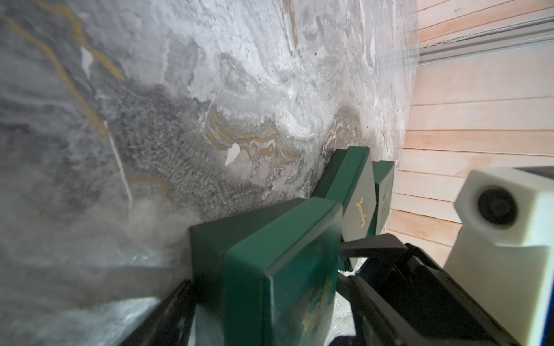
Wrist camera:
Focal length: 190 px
What's the straight-line gap from fingertip to the green lift-off lid box at (345, 185) in centimetres? Return JSON. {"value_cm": 10.2}
